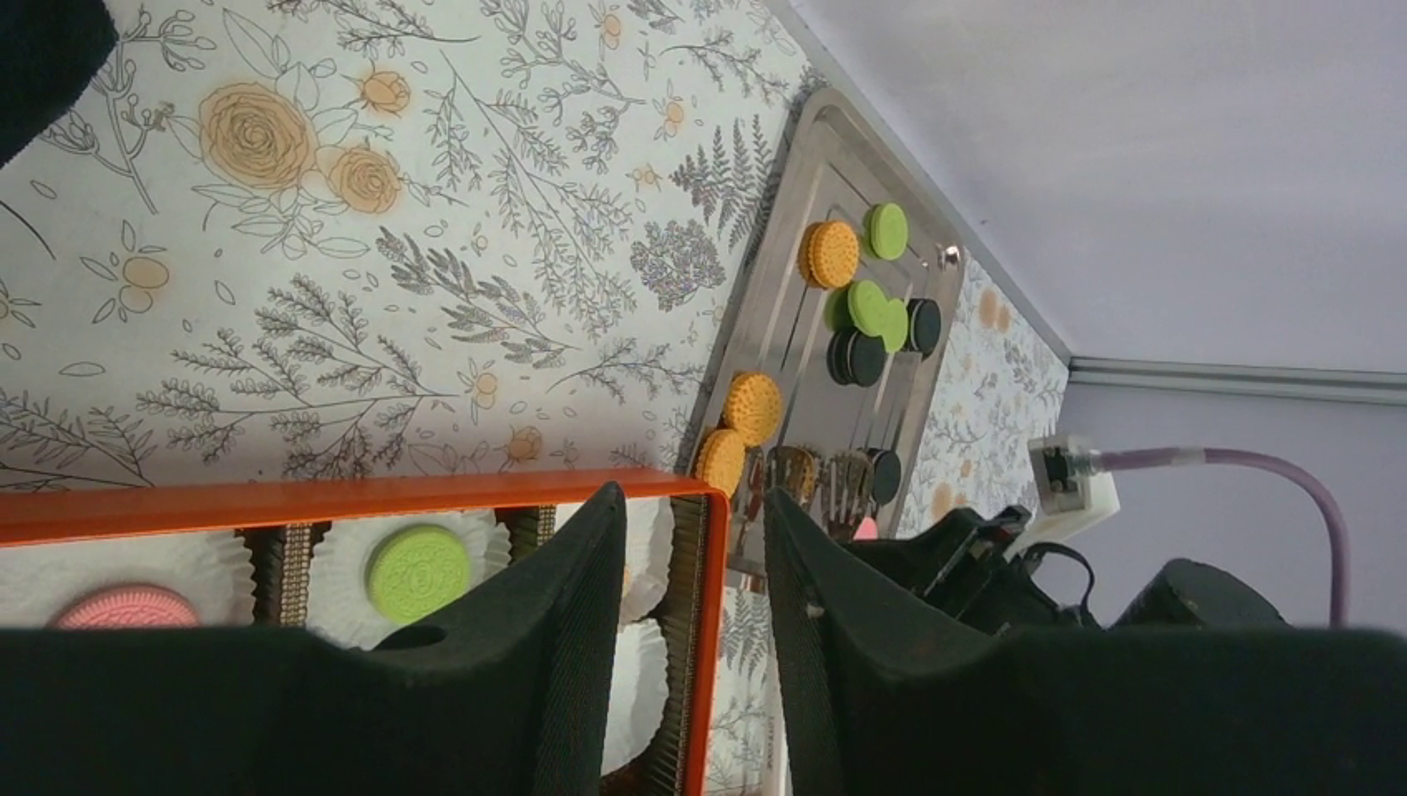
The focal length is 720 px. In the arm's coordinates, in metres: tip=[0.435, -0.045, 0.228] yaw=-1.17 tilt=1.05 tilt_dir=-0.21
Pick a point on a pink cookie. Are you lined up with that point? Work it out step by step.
Pink cookie: at (130, 606)
Where the gripper would land if it went straight down: (337, 416)
Gap right in the image ~ -0.074 m
Gap up in the image ~ -0.062 m
Image right, in the arm's axes = (cos(yaw), sin(yaw)) = (cos(-1.17), sin(-1.17)) = (0.390, -0.921)
Image up, in the arm's axes = (-sin(yaw), cos(yaw)) = (0.921, 0.390)
Move = gap right * image right + gap up * image up = -0.074 * (0.390, -0.921) + (-0.062) * (0.921, 0.390) = (-0.086, 0.044) m
Goal = tip + move = (0.435, -0.045) + (-0.086, 0.044) = (0.349, -0.001) m
Length of the move = sqrt((-0.086)**2 + 0.044**2) = 0.097 m
Lined up (within 0.02 m)? 0.097 >= 0.02, so no
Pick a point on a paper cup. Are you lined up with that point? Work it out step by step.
Paper cup: at (349, 622)
Where the gripper would land if it went straight down: (337, 416)
Gap right in the image ~ -0.001 m
Gap up in the image ~ -0.090 m
Image right, in the arm's axes = (cos(yaw), sin(yaw)) = (cos(-1.17), sin(-1.17)) = (0.390, -0.921)
Image up, in the arm's axes = (-sin(yaw), cos(yaw)) = (0.921, 0.390)
Move = gap right * image right + gap up * image up = -0.001 * (0.390, -0.921) + (-0.090) * (0.921, 0.390) = (-0.083, -0.034) m
Goal = tip + move = (0.435, -0.045) + (-0.083, -0.034) = (0.352, -0.079) m
Length of the move = sqrt((-0.083)**2 + (-0.034)**2) = 0.090 m
Lined up (within 0.02 m)? 0.090 >= 0.02, so no
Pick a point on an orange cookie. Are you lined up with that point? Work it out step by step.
Orange cookie: at (754, 393)
Where the gripper would land if it went straight down: (337, 416)
Gap right in the image ~ 0.250 m
Gap up in the image ~ -0.002 m
Image right, in the arm's axes = (cos(yaw), sin(yaw)) = (cos(-1.17), sin(-1.17)) = (0.390, -0.921)
Image up, in the arm's axes = (-sin(yaw), cos(yaw)) = (0.921, 0.390)
Move = gap right * image right + gap up * image up = 0.250 * (0.390, -0.921) + (-0.002) * (0.921, 0.390) = (0.096, -0.231) m
Goal = tip + move = (0.435, -0.045) + (0.096, -0.231) = (0.531, -0.276) m
Length of the move = sqrt(0.096**2 + (-0.231)**2) = 0.250 m
Lined up (within 0.02 m)? 0.250 >= 0.02, so no
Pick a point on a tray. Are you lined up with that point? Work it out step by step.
Tray: at (842, 174)
Where the gripper would land if it went straight down: (337, 416)
Gap right in the image ~ 0.345 m
Gap up in the image ~ 0.155 m
Image right, in the arm's axes = (cos(yaw), sin(yaw)) = (cos(-1.17), sin(-1.17)) = (0.390, -0.921)
Image up, in the arm's axes = (-sin(yaw), cos(yaw)) = (0.921, 0.390)
Move = gap right * image right + gap up * image up = 0.345 * (0.390, -0.921) + 0.155 * (0.921, 0.390) = (0.277, -0.257) m
Goal = tip + move = (0.435, -0.045) + (0.277, -0.257) = (0.712, -0.302) m
Length of the move = sqrt(0.277**2 + (-0.257)**2) = 0.378 m
Lined up (within 0.02 m)? 0.378 >= 0.02, so no
